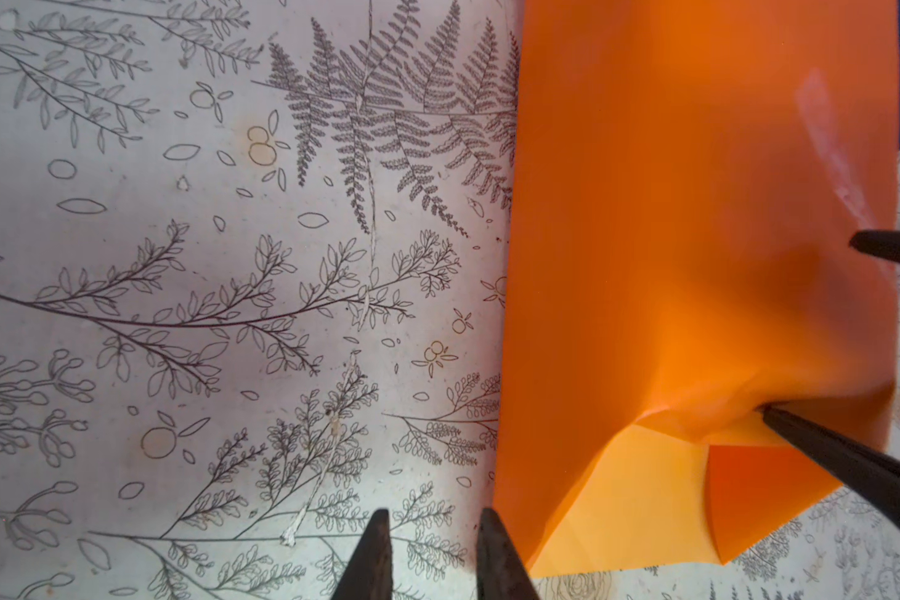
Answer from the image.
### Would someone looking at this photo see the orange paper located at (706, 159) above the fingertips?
yes

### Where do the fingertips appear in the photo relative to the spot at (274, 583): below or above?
above

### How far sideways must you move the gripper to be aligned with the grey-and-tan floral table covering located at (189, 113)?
left 3.2 inches

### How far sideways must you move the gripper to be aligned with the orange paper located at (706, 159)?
right 3.2 inches

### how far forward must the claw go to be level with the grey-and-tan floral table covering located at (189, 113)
about 3.5 inches

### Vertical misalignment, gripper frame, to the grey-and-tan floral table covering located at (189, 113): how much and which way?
up 3.0 inches

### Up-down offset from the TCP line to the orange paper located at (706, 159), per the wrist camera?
up 2.6 inches

